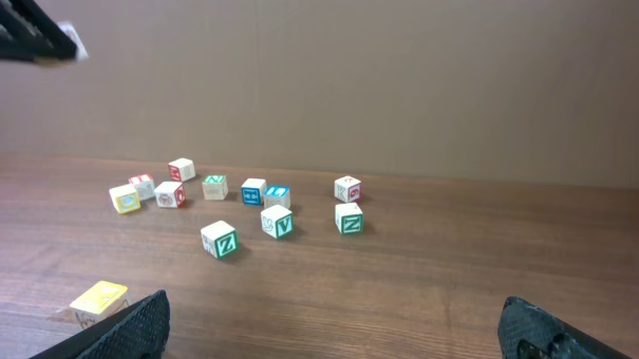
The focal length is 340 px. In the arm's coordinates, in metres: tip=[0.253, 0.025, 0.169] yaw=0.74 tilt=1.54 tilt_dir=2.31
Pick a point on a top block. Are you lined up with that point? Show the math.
Top block: pixel (349, 186)
Spot straight below the gripper: below the image
Error right in the image ~ 0.022 m
Error up in the image ~ 0.401 m
Image right, in the arm's axes = (cos(yaw), sin(yaw)) = (cos(0.74), sin(0.74)) = (0.738, 0.674)
Image up, in the arm's axes = (-sin(yaw), cos(yaw)) = (-0.674, 0.738)
Move = error right * image right + error up * image up = 0.022 * (0.738, 0.674) + 0.401 * (-0.674, 0.738) = (-0.254, 0.311) m
Target = tip + move = (0.253, 0.025) + (-0.254, 0.311) = (-0.001, 0.336) m
Length of the move = sqrt((-0.254)**2 + 0.311**2) = 0.402 m
Lined up (within 0.02 m)? 0.402 >= 0.02, so no
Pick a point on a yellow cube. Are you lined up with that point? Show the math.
Yellow cube: pixel (104, 300)
Spot straight below the gripper: below the image
Error right in the image ~ -0.184 m
Error up in the image ~ 0.134 m
Image right, in the arm's axes = (cos(yaw), sin(yaw)) = (cos(0.74), sin(0.74)) = (0.738, 0.674)
Image up, in the arm's axes = (-sin(yaw), cos(yaw)) = (-0.674, 0.738)
Move = error right * image right + error up * image up = -0.184 * (0.738, 0.674) + 0.134 * (-0.674, 0.738) = (-0.226, -0.025) m
Target = tip + move = (0.253, 0.025) + (-0.226, -0.025) = (0.027, 0.000) m
Length of the move = sqrt((-0.226)**2 + (-0.025)**2) = 0.227 m
Lined up (within 0.02 m)? 0.227 >= 0.02, so no
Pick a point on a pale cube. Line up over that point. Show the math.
Pale cube: pixel (219, 234)
Spot straight below the gripper: below the image
Error right in the image ~ -0.135 m
Error up in the image ~ 0.267 m
Image right, in the arm's axes = (cos(yaw), sin(yaw)) = (cos(0.74), sin(0.74)) = (0.738, 0.674)
Image up, in the arm's axes = (-sin(yaw), cos(yaw)) = (-0.674, 0.738)
Move = error right * image right + error up * image up = -0.135 * (0.738, 0.674) + 0.267 * (-0.674, 0.738) = (-0.280, 0.106) m
Target = tip + move = (0.253, 0.025) + (-0.280, 0.106) = (-0.027, 0.131) m
Length of the move = sqrt((-0.280)**2 + 0.106**2) = 0.299 m
Lined up to begin with (within 0.02 m)? 0.299 >= 0.02, so no
